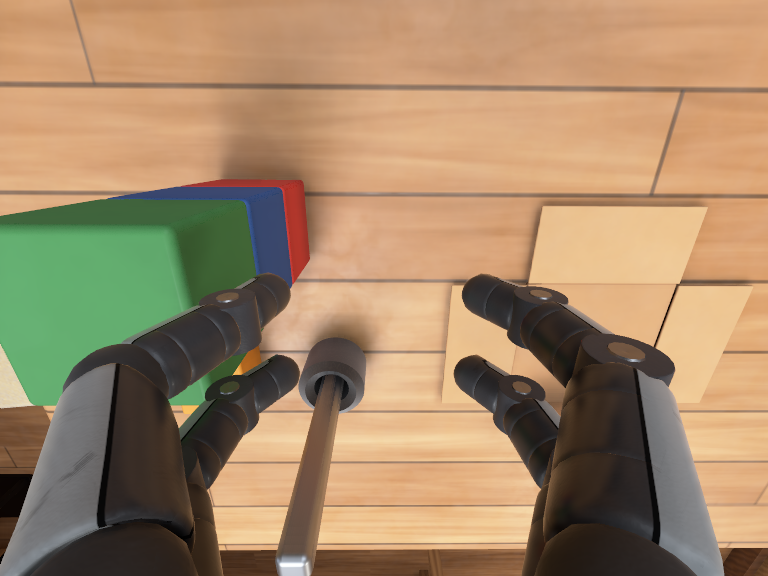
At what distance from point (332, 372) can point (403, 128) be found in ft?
0.880

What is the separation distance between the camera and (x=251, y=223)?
0.209m

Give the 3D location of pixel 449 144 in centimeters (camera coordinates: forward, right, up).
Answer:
(33.7, 6.7, 14.7)

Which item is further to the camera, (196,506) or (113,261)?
(113,261)

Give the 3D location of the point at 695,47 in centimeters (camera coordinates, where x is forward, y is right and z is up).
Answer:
(30.7, 29.0, 22.4)

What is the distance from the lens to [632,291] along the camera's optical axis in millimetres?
394

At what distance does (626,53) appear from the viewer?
0.308m

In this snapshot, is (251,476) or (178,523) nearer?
(178,523)

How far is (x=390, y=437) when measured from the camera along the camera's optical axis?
1.601 ft

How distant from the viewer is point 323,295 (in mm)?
400

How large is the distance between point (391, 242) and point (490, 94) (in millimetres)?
175

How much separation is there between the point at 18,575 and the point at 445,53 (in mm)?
382

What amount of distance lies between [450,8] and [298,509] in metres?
0.432

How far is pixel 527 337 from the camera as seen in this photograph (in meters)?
0.098

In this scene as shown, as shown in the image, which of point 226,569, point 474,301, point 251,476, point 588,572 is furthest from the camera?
point 226,569

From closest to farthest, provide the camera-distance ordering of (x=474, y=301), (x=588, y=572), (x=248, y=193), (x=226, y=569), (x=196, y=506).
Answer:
(x=588, y=572) < (x=196, y=506) < (x=474, y=301) < (x=248, y=193) < (x=226, y=569)

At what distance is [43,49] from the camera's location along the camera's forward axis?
0.304 m

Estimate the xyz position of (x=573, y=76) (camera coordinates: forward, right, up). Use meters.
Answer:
(0.315, 0.181, 0.202)

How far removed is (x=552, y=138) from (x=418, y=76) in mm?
149

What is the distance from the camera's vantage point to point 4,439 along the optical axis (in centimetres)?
146.1

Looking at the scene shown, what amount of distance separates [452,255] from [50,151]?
17.14 inches

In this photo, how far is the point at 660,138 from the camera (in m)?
0.336

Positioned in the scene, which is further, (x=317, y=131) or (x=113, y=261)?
(x=317, y=131)
